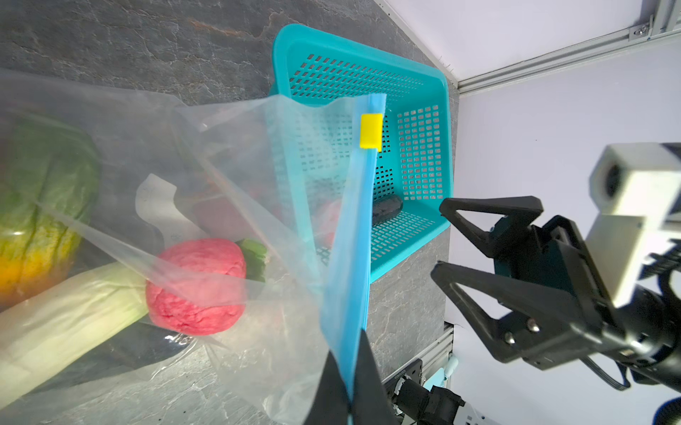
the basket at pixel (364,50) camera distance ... 27.3 cm
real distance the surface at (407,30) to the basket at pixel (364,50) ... 33.3 cm
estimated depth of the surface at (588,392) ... 56.9 cm
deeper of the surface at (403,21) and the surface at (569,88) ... The surface at (569,88)
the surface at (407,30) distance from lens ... 52.1 cm
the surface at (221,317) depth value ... 18.8 cm
